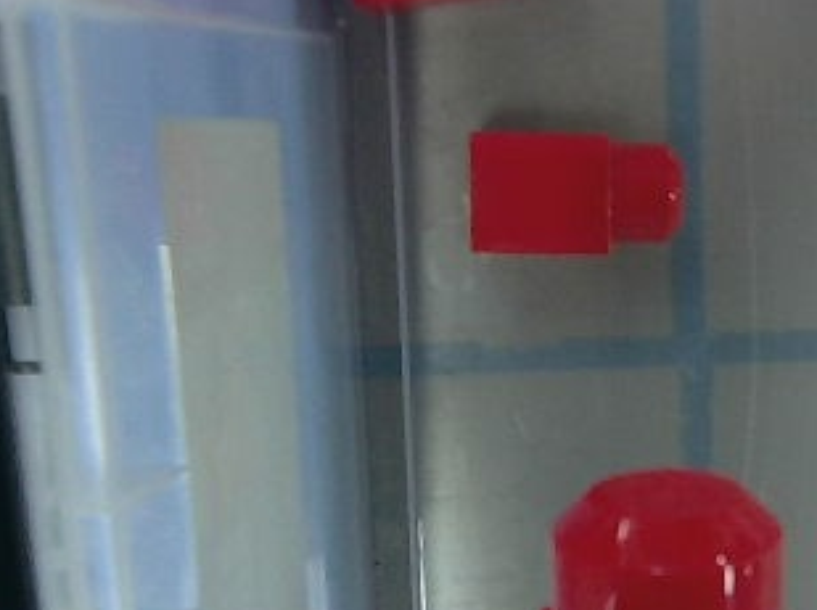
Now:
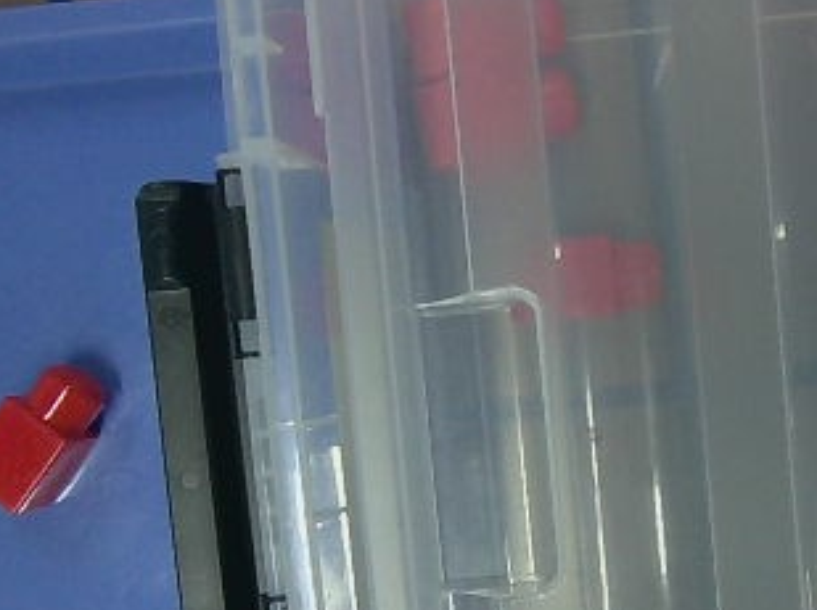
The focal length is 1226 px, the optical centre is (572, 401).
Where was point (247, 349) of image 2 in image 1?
[21, 357]
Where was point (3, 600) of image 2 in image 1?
out of view
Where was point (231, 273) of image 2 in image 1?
out of view
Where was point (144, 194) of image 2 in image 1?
out of view
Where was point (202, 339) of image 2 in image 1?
out of view
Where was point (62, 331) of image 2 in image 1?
out of view
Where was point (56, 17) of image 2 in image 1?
out of view
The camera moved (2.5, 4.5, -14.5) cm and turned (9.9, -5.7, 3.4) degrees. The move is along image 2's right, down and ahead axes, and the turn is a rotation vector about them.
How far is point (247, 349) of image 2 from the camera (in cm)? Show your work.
In image 1: (21, 357)
Lens distortion: small
Corrected for the turn = (21, 357) rotated by (-9.9, 5.7, -3.4) degrees = (162, 596)
Disparity in y = 596 - 349 = 247 px
Pixels from centre = 596 - 401 = 195 px
Depth = (focal length * move down - pixels from centre * move ahead) / disparity = (1226 * 4.5 - 195 * (-14.5)) / 247 = (5517 - (-2827.5)) / 247 = 8344.5 / 247 = 33.8 cm
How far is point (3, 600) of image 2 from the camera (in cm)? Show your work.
In image 1: out of view, so can't triangulate
Depth by eye ~ 51.7 cm
